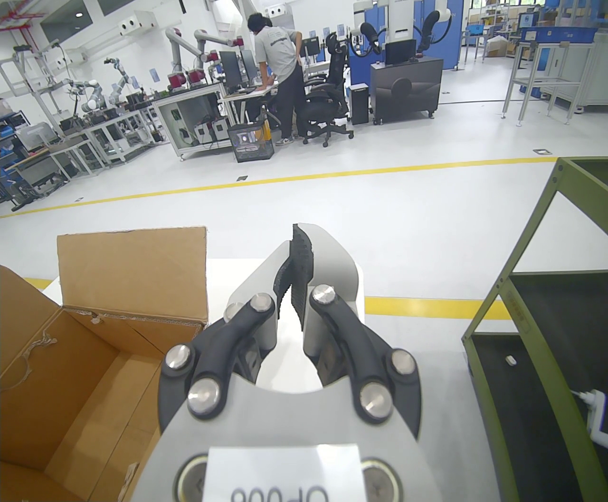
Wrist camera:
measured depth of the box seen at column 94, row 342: 0.40 m
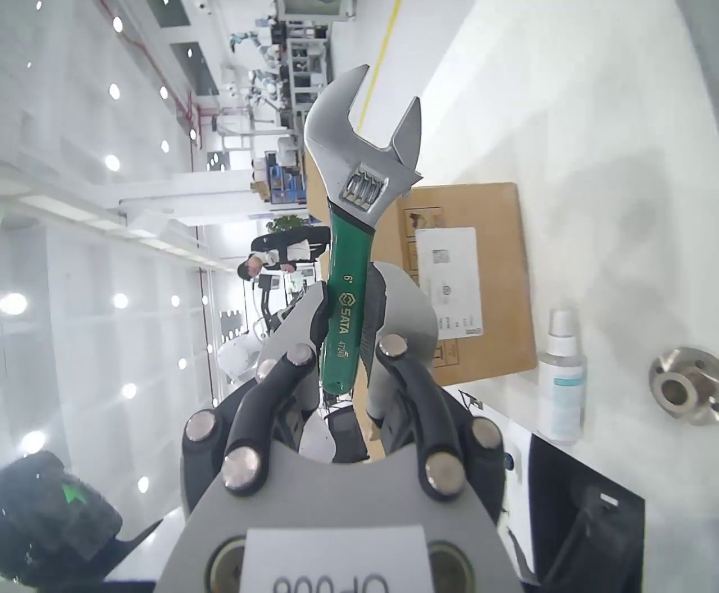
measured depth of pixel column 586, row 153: 0.23 m
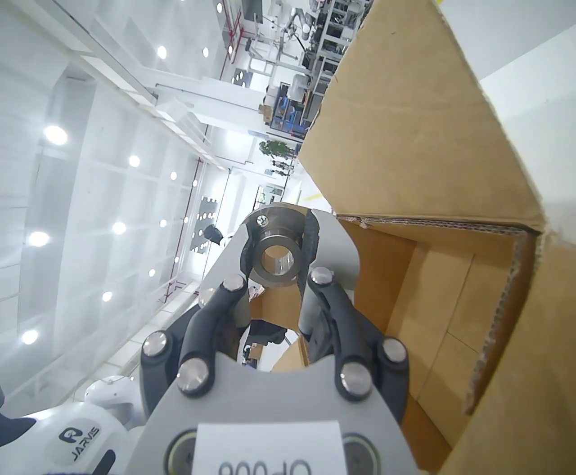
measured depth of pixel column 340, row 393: 0.05 m
